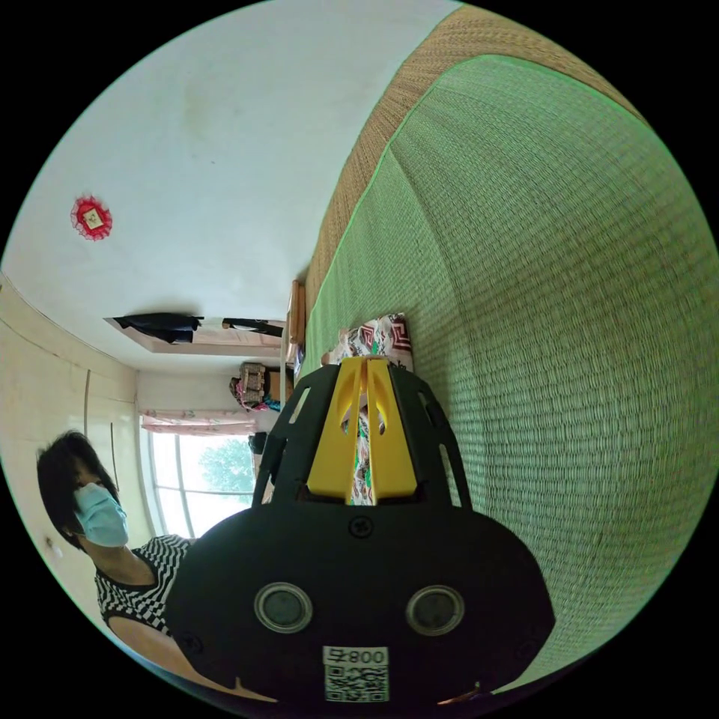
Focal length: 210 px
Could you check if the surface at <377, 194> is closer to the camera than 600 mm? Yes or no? Yes
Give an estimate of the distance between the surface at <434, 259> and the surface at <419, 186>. 98 mm
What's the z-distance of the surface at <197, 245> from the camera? 634 mm
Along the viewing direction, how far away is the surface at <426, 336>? 183 mm
